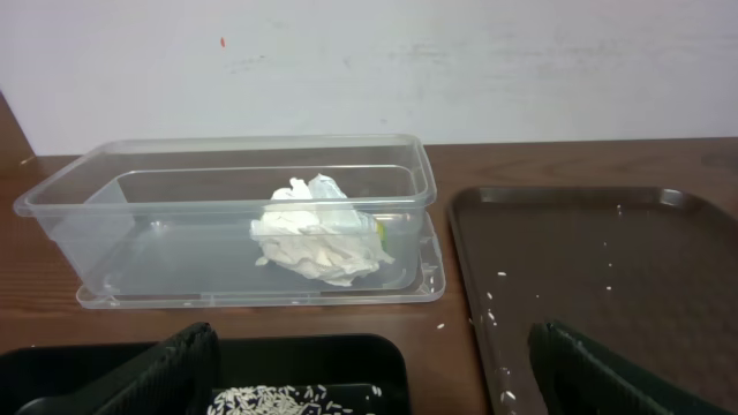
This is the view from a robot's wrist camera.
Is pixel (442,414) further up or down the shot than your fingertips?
Down.
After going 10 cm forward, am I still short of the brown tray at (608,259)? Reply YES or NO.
YES.
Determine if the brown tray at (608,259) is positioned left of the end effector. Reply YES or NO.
NO.
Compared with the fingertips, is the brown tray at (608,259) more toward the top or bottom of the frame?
Top.
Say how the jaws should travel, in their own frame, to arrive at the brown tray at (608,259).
22.9 cm to the right / 13.1 cm down / 23.1 cm forward.
